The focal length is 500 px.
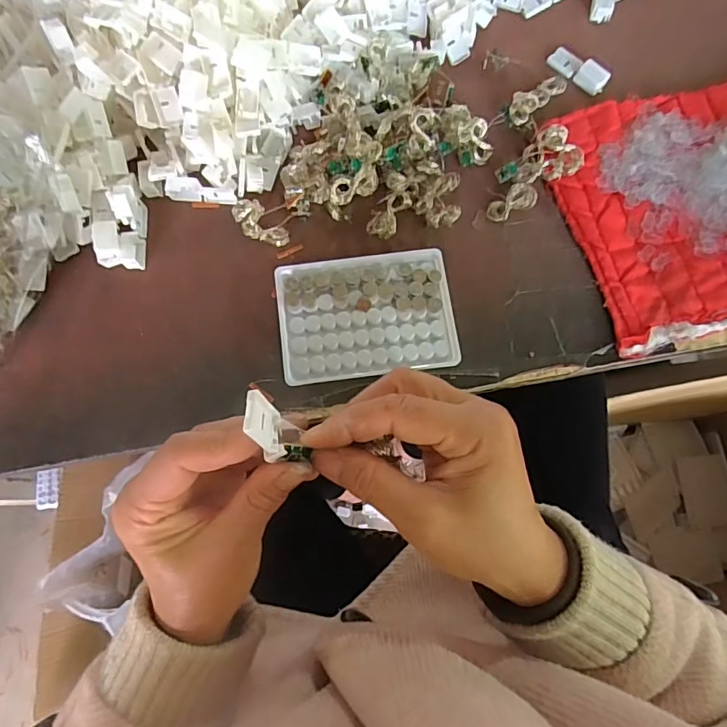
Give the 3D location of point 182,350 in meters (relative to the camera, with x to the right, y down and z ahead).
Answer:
(-0.137, -0.010, 0.377)

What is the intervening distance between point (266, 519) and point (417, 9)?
452mm

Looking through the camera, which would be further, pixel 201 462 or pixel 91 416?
pixel 91 416

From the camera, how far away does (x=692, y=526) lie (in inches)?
36.76

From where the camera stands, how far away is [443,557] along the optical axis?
21.1 centimetres

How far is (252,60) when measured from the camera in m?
0.38

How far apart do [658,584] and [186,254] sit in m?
0.39

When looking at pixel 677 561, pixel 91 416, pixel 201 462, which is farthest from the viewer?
pixel 677 561

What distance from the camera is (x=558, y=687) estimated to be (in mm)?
225

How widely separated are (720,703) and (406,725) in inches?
6.78

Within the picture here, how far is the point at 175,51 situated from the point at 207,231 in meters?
0.13

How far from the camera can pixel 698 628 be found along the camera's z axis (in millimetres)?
269

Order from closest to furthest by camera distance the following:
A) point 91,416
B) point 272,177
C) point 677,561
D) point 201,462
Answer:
1. point 201,462
2. point 91,416
3. point 272,177
4. point 677,561

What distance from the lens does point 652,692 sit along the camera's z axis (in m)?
0.25

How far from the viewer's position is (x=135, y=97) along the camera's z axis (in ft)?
1.26

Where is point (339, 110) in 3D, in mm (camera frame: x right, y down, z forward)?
(-20, -206, 406)

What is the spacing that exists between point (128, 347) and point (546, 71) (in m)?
0.43

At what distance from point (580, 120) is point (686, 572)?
2.883 ft

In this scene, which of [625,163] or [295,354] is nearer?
[295,354]

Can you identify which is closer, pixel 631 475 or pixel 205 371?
pixel 205 371

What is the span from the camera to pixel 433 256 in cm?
39.0

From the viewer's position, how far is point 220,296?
15.27 inches

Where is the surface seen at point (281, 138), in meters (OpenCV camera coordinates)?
(-0.069, -0.191, 0.422)
